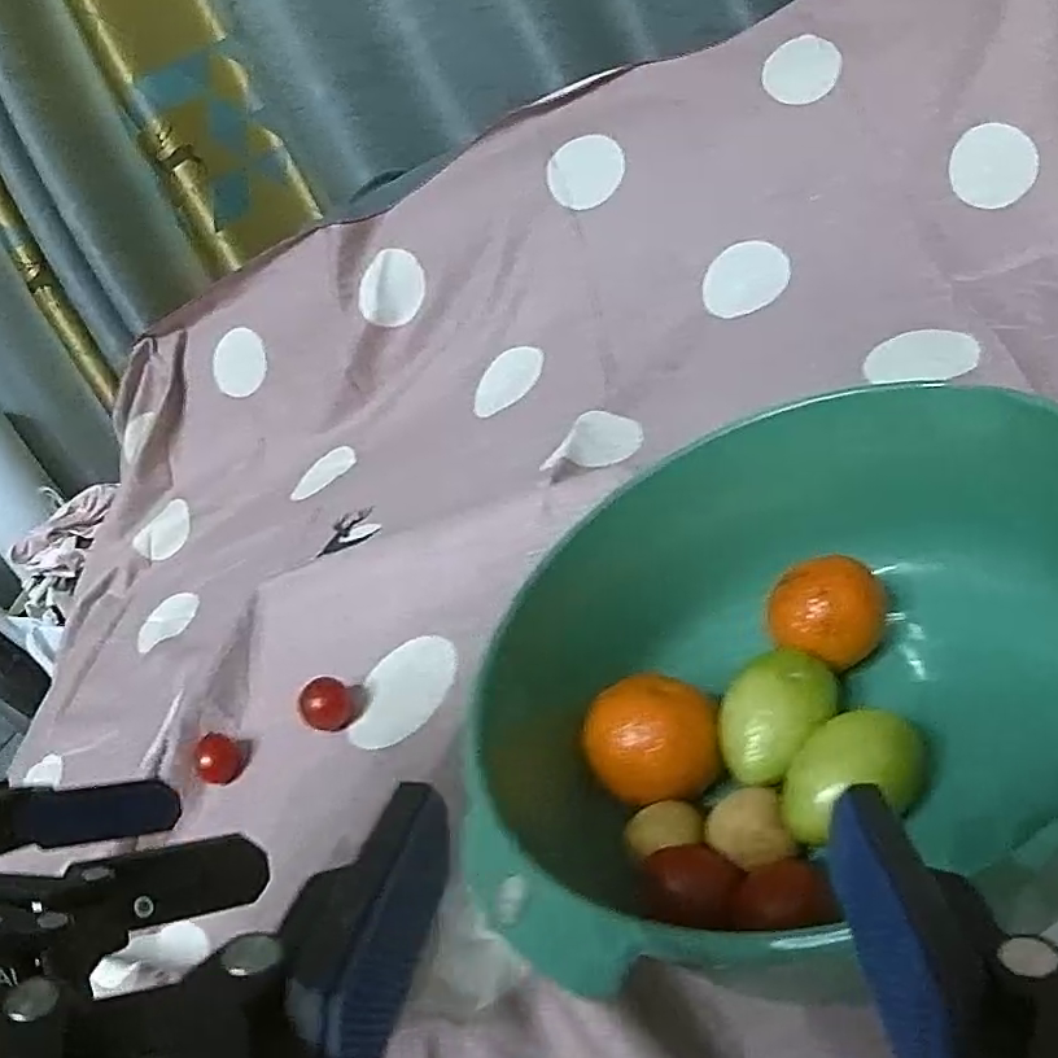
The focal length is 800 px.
For the round red tomato located at (694,883) to get to the green bowl located at (1032,562), it must be dragged across the image to the right.
Looking at the image, the round red tomato located at (694,883) is positioned relative to the green bowl located at (1032,562) in this vertical direction: down.
The round fruit located at (651,743) sits, compared with the green bowl located at (1032,562), to the left in the photo.
Vertical direction of the green bowl located at (1032,562) from the round fruit located at (651,743) in the frame: up
